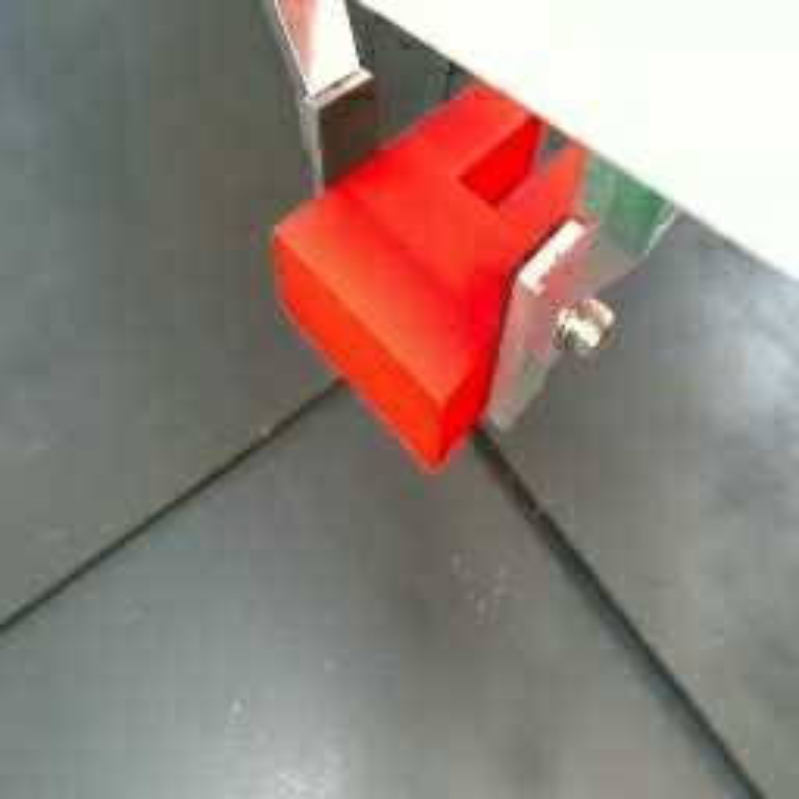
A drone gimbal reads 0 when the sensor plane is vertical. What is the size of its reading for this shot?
Approximately 55°
